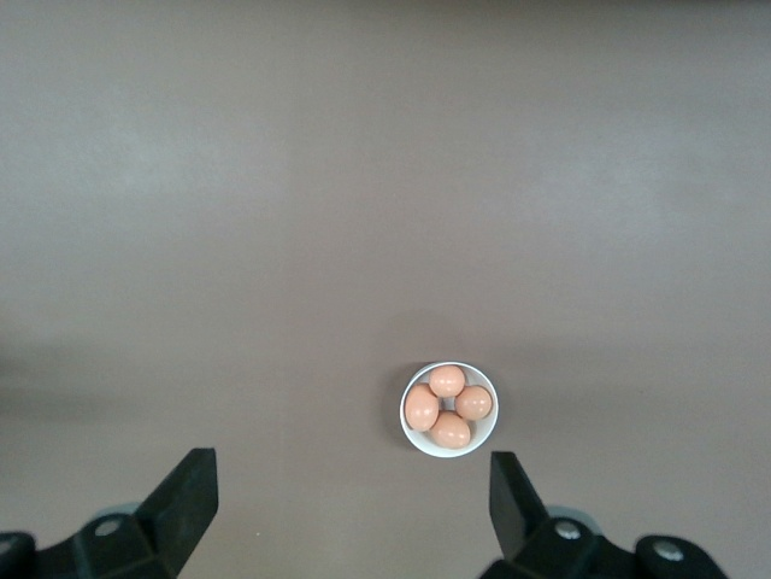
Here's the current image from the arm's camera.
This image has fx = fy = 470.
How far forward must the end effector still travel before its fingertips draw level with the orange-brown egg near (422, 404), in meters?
I'd say 0.377 m.
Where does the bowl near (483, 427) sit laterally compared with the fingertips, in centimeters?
Just about 13.0 cm right.
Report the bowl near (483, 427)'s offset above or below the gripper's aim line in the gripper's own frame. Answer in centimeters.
Move 15.0 cm down.
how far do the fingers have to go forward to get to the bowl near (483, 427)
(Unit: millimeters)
It's 383 mm.
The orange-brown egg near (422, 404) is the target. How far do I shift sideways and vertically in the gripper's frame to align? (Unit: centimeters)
It's 5.4 cm right and 11.9 cm down.
